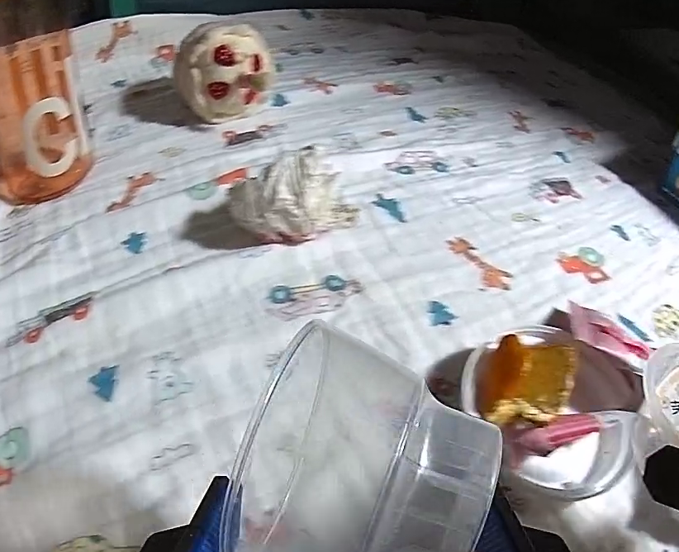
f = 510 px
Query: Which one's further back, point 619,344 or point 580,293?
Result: point 580,293
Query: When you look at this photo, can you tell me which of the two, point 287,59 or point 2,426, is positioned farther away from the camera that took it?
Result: point 287,59
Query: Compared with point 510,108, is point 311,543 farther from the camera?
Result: no
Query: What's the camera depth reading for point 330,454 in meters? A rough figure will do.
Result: 0.09 m
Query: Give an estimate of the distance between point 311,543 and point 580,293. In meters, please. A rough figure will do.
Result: 0.28 m
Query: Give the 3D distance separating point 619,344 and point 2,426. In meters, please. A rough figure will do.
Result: 0.30 m
